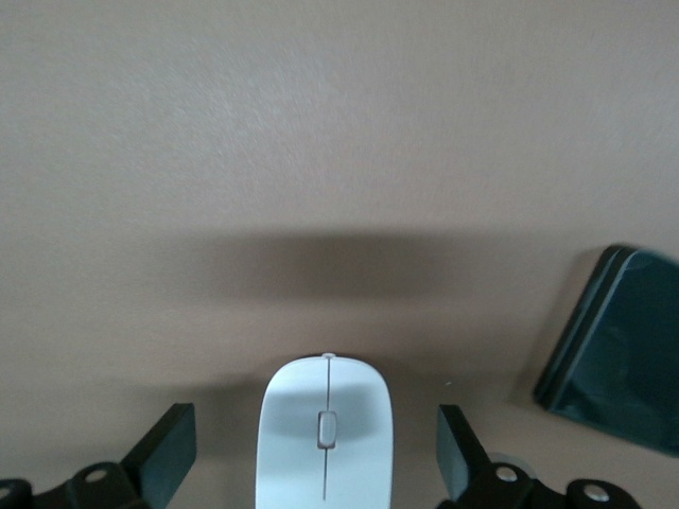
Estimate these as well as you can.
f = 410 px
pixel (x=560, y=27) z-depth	0.16 m.
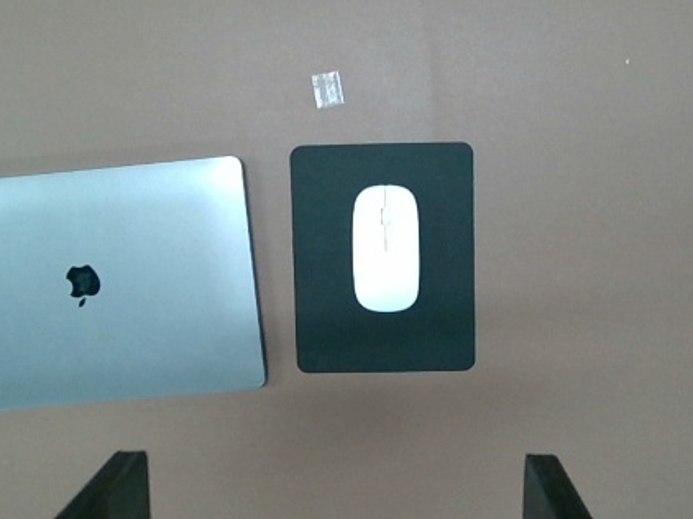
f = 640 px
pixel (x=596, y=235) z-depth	0.55 m.
